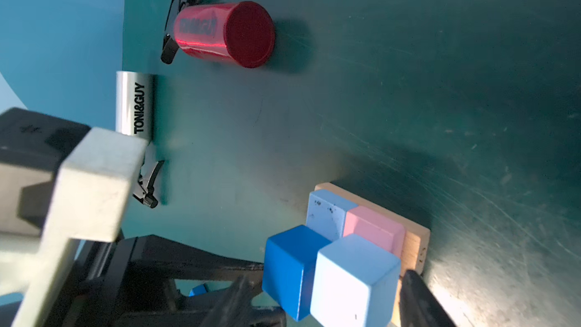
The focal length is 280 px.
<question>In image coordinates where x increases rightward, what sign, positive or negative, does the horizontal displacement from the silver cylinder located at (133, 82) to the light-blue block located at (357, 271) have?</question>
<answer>positive</answer>
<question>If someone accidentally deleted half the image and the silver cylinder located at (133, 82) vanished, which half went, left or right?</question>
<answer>left</answer>
